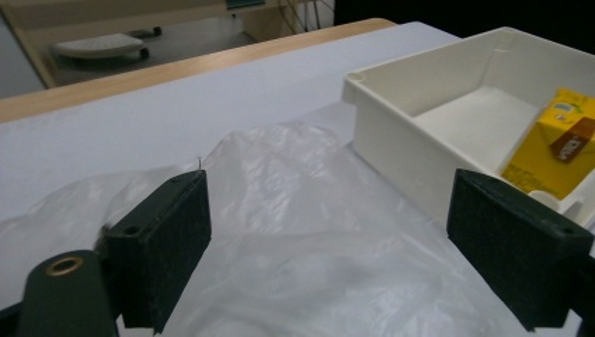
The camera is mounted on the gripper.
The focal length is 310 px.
Q1. I want to know how far point (30, 100) is from the camera. (in millimetres)
A1. 382mm

Q2. Point (305, 113) nearer to the lens than the tray located at (407, 141)? Reply YES or NO.
A2. NO

Q3. Distance from camera: which is greater, the bag located at (302, 232) or point (435, 315)?
A3. the bag located at (302, 232)

